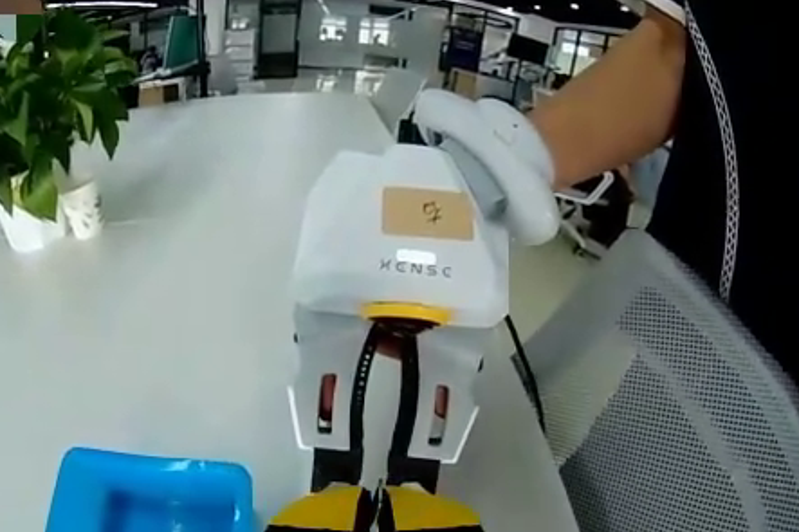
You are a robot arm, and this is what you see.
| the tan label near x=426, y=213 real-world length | 25 millimeters |
